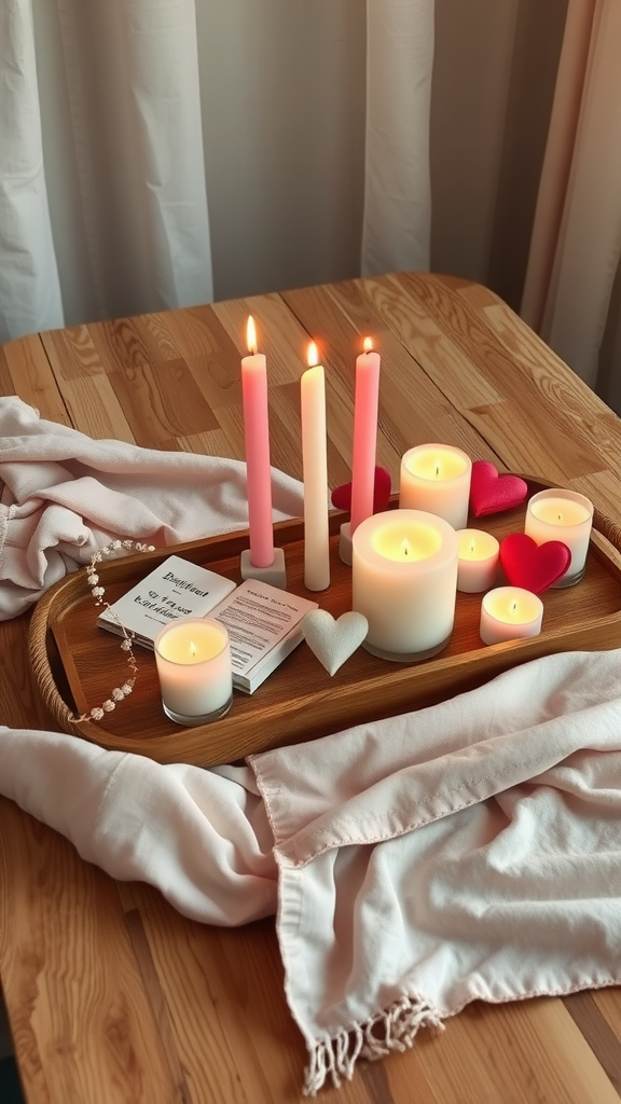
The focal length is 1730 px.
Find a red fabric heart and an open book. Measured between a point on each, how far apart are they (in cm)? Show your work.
Red fabric heart: pixel (533, 562), depth ≈ 153.3 cm
Open book: pixel (221, 602), depth ≈ 152.5 cm
Gap across the image ≈ 27.8 cm
Depth gap = 153.3 - 152.5 = 0.8 cm
Straight-line distance = sqrt(gap across the image^2 + depth gap^2) = sqrt(27.8^2 + 0.8^2) = 27.8 cm
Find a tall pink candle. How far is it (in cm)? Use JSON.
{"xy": [258, 452], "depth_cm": 147.8}
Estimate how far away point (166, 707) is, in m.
1.435
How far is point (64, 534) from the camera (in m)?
1.605
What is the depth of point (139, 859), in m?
1.341
